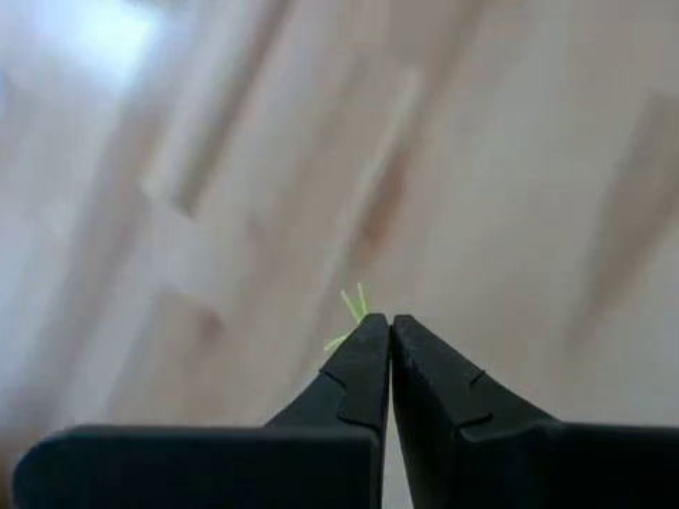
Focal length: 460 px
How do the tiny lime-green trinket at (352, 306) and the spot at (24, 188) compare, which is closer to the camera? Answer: the tiny lime-green trinket at (352, 306)
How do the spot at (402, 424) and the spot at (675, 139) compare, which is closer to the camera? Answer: the spot at (402, 424)
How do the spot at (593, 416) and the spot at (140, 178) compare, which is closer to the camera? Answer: the spot at (593, 416)
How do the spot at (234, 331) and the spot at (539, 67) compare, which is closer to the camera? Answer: the spot at (539, 67)
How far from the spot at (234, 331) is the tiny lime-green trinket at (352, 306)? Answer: 0.066 m
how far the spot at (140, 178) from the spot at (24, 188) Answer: 0.095 m
